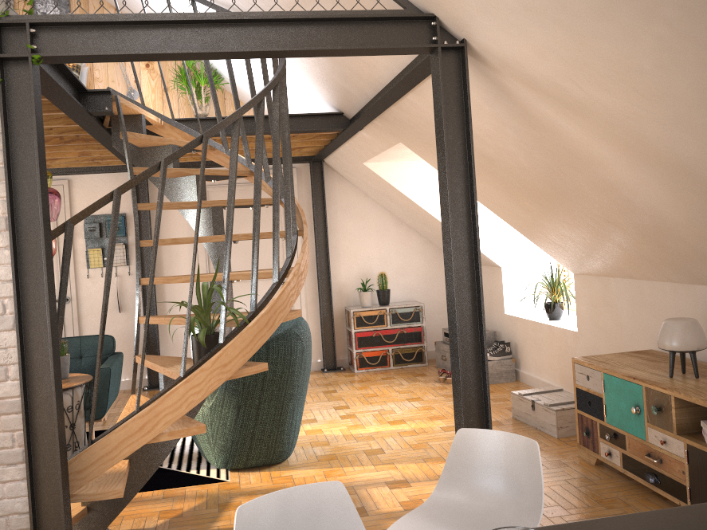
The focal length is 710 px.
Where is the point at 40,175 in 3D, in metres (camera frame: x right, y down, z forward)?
(-1.31, -0.37, 2.92)

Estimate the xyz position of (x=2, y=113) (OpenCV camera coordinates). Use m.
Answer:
(-1.45, -0.63, 2.88)

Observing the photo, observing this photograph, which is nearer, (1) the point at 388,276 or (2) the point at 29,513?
(2) the point at 29,513

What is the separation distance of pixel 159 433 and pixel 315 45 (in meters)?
1.92

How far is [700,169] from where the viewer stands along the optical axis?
3001 mm

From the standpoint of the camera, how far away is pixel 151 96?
7567 millimetres

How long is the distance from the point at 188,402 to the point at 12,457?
0.77m

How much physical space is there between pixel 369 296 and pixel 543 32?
17.0 feet

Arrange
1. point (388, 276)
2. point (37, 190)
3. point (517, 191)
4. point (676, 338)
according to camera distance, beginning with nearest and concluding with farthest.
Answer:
1. point (37, 190)
2. point (676, 338)
3. point (517, 191)
4. point (388, 276)

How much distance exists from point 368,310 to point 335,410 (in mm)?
1774

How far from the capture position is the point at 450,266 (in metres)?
3.30

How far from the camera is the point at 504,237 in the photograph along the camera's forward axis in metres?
7.09

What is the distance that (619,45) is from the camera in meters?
2.56

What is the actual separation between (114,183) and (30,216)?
15.8ft

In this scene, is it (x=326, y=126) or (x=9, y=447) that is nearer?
(x=9, y=447)

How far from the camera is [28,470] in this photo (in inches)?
116

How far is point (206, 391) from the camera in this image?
3373 millimetres

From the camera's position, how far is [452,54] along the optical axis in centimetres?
329

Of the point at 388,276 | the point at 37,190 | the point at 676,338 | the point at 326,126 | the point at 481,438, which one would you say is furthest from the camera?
the point at 388,276

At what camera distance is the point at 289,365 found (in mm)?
4658

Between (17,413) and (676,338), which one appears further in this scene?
(676,338)

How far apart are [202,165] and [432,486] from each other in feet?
7.55

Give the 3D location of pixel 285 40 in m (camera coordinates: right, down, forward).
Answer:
(-0.30, -1.01, 3.14)
